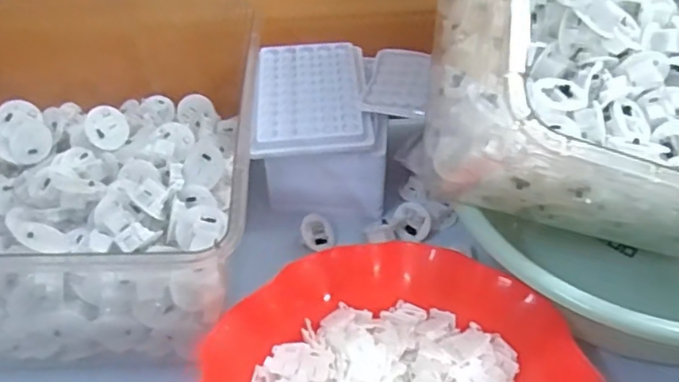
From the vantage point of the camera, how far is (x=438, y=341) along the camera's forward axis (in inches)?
15.03

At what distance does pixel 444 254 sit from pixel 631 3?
0.694ft

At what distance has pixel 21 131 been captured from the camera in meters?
0.466

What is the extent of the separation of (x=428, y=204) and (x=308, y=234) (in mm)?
106

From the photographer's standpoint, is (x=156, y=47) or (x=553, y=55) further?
(x=156, y=47)

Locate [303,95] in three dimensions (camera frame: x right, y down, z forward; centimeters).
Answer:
(-3.0, -7.8, 49.0)

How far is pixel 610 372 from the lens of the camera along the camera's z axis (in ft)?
1.347

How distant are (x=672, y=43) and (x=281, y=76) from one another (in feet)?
0.951

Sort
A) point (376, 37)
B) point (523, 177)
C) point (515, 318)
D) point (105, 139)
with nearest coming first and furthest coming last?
point (523, 177), point (515, 318), point (105, 139), point (376, 37)

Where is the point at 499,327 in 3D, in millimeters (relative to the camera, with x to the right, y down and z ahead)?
(102, 88, 382)

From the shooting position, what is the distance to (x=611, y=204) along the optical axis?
1.097 feet

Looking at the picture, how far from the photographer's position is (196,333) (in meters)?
0.380

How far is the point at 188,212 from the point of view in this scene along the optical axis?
376mm

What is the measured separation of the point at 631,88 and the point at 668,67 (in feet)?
0.101

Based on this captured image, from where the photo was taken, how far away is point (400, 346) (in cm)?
37.9

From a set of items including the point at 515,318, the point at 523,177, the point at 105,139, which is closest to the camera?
the point at 523,177

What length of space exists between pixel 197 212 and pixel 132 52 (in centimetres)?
31.5

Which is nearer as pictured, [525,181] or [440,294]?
[525,181]

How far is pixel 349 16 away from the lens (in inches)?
22.72

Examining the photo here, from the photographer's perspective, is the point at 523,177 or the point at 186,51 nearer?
the point at 523,177

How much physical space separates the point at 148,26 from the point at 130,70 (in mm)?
50

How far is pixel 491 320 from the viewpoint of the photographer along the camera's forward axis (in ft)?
1.265

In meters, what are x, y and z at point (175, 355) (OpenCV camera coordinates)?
(-0.108, 0.109, 0.394)
